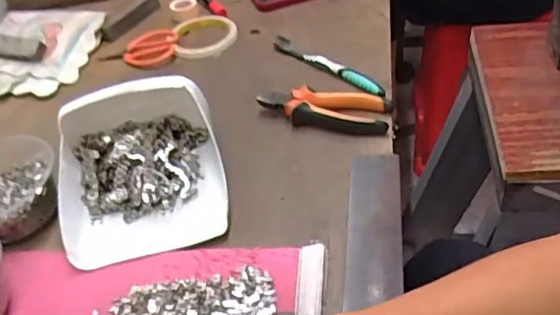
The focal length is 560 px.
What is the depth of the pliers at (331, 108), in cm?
62.4
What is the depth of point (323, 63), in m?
0.688
